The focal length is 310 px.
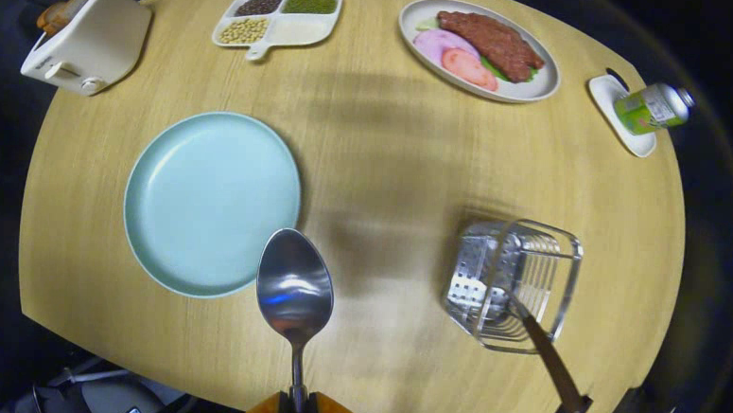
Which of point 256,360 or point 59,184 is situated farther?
point 59,184

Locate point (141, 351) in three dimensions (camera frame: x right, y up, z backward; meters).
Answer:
(-0.273, -0.195, -0.264)

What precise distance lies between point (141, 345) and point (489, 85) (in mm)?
538

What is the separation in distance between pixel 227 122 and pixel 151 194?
124mm

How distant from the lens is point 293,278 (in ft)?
0.463

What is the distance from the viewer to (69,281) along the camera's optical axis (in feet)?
0.904

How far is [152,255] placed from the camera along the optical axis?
0.266 meters

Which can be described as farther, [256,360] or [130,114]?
[130,114]

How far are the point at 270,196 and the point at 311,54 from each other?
203 mm

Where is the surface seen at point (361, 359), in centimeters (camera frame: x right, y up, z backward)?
(0.1, -16.8, -26.8)

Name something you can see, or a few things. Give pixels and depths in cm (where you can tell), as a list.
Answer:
- divided tray (278, 16)
- spoon (295, 289): 14.0 cm
- oval dish (479, 47)
- wire cutlery holder (516, 282)
- white toaster (88, 41)
- round table (367, 173): 29.6 cm

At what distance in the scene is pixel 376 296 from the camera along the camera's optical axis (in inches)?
10.93

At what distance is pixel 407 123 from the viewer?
1.000ft

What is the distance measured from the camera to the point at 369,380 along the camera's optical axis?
26.4cm

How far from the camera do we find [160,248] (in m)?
0.273

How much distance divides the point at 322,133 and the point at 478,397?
35.6 centimetres

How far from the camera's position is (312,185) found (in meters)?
0.294
